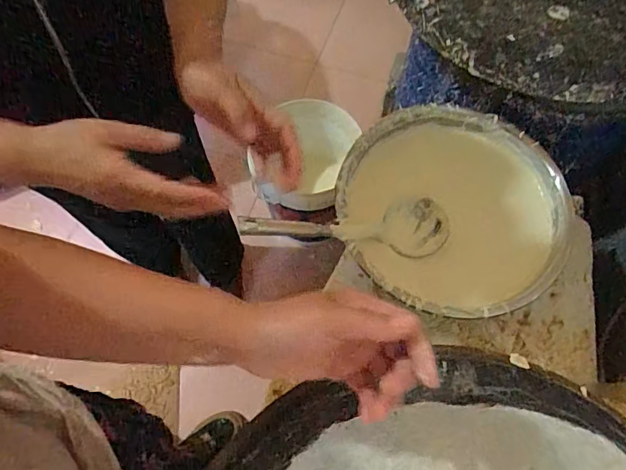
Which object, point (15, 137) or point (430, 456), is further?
point (430, 456)

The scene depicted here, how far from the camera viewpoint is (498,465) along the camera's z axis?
0.43 meters

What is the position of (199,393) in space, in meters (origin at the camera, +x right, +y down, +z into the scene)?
(-0.308, 0.435, 1.317)

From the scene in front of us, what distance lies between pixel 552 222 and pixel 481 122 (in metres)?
0.22

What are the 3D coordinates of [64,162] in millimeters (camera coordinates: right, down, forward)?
(-191, -57, 377)

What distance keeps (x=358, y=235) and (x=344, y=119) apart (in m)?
0.65

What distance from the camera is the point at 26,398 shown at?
1.683ft

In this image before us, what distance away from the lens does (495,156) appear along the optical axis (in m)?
0.82

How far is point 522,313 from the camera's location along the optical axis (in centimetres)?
78.3

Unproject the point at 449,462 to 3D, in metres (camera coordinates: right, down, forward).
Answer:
(0.130, 0.215, 0.436)

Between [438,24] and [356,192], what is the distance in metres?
0.35

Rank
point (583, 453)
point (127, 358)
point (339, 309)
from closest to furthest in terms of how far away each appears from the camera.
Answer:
point (339, 309) < point (127, 358) < point (583, 453)

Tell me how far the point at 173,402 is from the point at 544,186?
42.77 inches

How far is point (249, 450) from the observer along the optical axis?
1.492 feet

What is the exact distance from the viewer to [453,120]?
0.83 m

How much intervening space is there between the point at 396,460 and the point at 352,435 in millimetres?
46

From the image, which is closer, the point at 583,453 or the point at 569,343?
the point at 583,453

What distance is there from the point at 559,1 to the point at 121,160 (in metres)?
0.79

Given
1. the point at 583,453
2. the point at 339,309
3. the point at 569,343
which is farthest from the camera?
the point at 569,343

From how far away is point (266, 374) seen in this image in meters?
0.35

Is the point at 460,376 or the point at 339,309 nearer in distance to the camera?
the point at 339,309

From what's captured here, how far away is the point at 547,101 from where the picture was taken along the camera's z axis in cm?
78.2

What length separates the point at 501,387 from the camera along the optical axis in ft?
1.53
